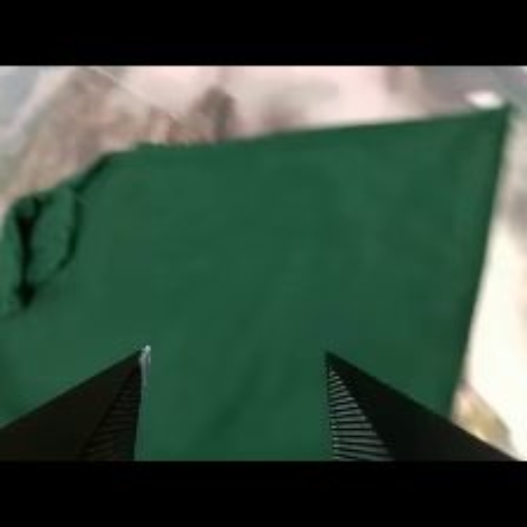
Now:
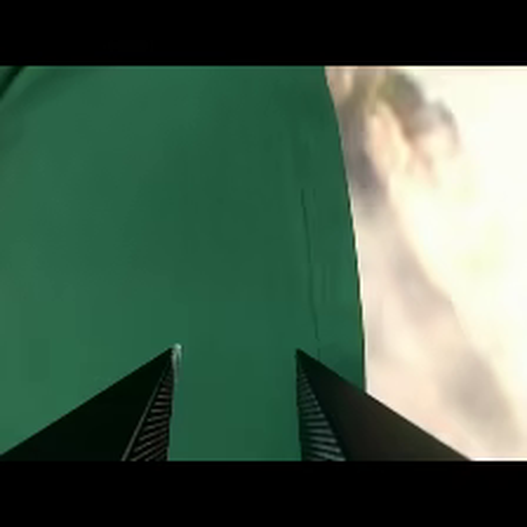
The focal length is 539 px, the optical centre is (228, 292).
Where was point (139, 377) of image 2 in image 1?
on the gripper
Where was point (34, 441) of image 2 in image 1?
on the gripper
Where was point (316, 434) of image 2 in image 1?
on the gripper
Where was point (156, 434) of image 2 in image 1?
on the gripper
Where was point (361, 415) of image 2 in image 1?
on the gripper
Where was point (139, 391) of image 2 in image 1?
on the gripper
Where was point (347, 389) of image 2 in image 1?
on the gripper
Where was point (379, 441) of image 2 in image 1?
on the gripper
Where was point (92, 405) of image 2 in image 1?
on the gripper
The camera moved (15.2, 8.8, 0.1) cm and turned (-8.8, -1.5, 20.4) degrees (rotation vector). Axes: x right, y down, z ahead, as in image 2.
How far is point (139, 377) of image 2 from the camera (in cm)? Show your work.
Match in image 1: it moves with the camera, so can't triangulate
Depth ≈ 14.0 cm
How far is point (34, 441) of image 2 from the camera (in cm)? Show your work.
Match in image 1: it moves with the camera, so can't triangulate
Depth ≈ 10.5 cm
